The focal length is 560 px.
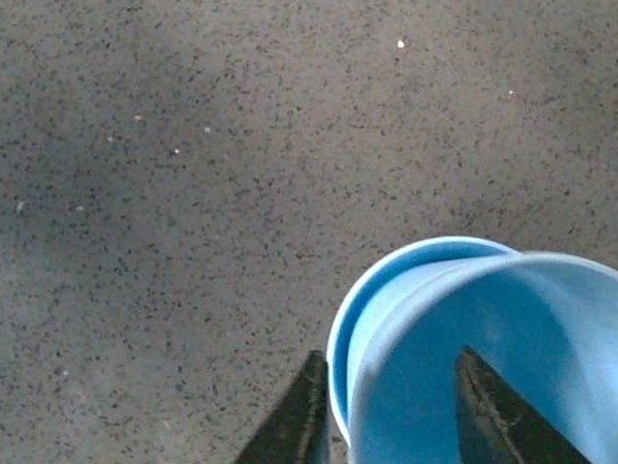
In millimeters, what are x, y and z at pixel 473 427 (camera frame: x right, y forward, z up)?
(26, 85, -31)

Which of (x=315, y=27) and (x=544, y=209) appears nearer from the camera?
(x=544, y=209)

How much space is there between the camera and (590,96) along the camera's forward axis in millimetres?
257

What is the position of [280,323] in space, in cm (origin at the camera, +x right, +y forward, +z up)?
(-1.2, 24.0, -4.0)

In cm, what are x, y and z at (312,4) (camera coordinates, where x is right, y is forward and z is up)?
(0.2, 27.4, 11.2)

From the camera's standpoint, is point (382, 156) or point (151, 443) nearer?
point (151, 443)

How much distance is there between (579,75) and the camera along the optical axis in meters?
0.260

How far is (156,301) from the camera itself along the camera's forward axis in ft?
0.801

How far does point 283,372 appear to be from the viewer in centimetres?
23.5

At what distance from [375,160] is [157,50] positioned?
0.384 ft

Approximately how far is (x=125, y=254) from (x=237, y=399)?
3.15 inches

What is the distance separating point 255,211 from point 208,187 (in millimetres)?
24

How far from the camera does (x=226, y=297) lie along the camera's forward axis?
243 millimetres

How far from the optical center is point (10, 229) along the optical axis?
254 mm

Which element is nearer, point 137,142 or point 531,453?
point 531,453

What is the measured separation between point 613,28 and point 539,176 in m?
0.089

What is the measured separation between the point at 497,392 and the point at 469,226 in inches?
6.70

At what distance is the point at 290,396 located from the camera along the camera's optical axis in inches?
3.33

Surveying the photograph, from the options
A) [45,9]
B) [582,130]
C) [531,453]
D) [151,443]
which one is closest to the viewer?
[531,453]

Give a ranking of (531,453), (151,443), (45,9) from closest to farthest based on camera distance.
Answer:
(531,453), (151,443), (45,9)

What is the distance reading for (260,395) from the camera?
0.233 m

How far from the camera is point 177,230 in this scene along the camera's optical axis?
25.1cm

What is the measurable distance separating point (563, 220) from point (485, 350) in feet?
0.332
